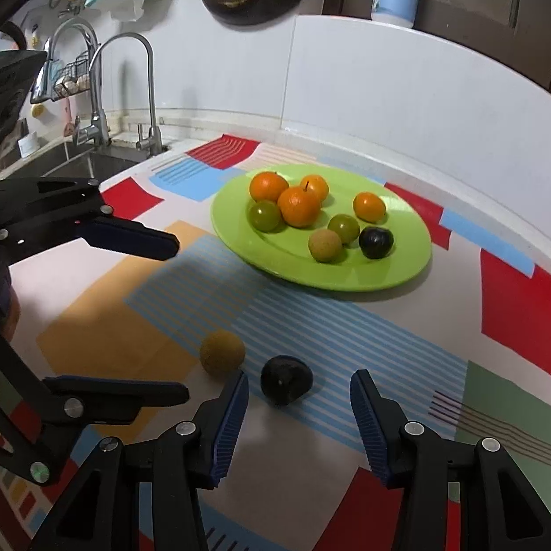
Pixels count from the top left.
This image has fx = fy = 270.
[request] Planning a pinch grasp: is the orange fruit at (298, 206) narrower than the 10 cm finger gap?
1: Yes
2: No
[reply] 1
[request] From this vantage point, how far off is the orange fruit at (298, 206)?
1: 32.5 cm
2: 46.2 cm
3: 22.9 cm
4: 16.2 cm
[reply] 3
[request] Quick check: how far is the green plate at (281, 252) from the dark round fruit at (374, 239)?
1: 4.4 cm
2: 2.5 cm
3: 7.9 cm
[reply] 3
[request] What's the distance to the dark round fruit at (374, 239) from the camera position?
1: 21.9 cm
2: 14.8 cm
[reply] 1
